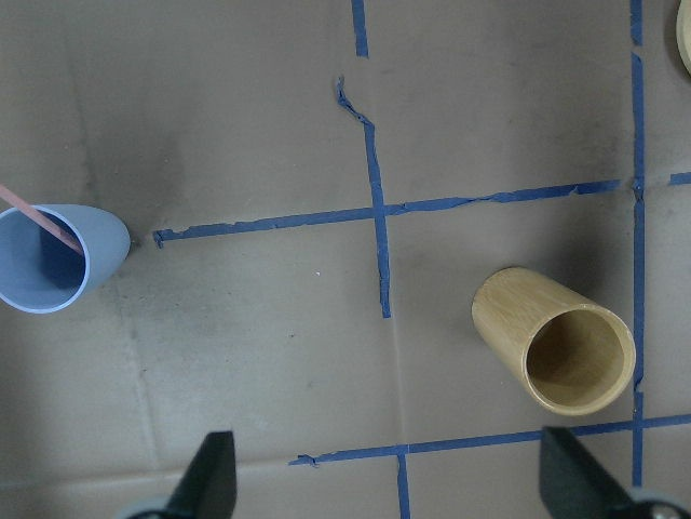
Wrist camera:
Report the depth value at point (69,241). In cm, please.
36.5cm, roughly.
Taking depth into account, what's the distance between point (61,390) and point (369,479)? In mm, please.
Around 316mm, point to point.
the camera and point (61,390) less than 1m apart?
yes
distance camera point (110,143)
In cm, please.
44.1cm, roughly.
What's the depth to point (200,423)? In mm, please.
Roughly 491mm.
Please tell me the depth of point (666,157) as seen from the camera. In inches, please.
It's 17.5in away.
